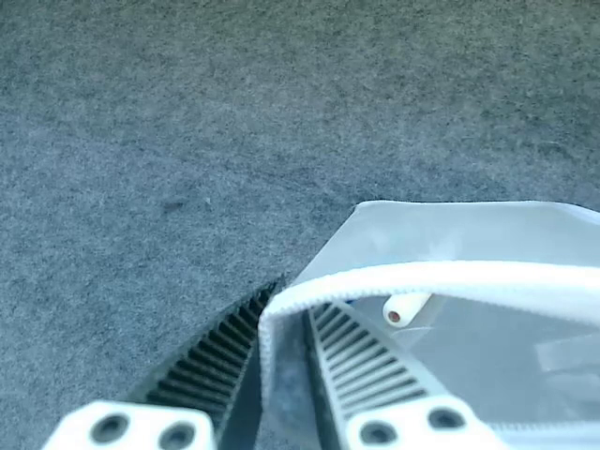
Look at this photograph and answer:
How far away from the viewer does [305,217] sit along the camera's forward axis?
11.25 inches

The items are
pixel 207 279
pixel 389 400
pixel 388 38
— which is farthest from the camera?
pixel 388 38

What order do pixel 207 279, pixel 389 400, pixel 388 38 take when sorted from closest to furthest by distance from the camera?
1. pixel 389 400
2. pixel 207 279
3. pixel 388 38

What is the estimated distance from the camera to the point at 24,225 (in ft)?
0.998

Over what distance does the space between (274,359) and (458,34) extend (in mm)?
310

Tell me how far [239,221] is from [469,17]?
238mm

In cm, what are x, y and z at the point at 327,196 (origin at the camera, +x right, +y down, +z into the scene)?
(2.0, -1.7, 29.0)

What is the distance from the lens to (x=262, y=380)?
0.106 m

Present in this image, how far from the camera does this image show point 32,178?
316 millimetres

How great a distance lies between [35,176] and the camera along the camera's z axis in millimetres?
316

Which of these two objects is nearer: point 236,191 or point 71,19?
point 236,191

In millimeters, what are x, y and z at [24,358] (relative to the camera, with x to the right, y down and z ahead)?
(-176, 88, 273)

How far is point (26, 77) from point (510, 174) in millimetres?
384

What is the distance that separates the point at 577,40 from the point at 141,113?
333 millimetres

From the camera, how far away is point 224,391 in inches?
3.44

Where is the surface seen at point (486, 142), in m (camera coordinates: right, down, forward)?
(0.131, -0.054, 0.295)

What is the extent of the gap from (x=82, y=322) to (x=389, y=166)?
0.229 meters

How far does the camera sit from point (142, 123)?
0.321m

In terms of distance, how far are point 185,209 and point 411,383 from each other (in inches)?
9.31

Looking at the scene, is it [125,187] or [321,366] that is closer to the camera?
[321,366]

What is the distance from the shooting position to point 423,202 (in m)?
0.284

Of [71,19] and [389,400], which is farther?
[71,19]

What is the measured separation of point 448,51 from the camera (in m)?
0.322
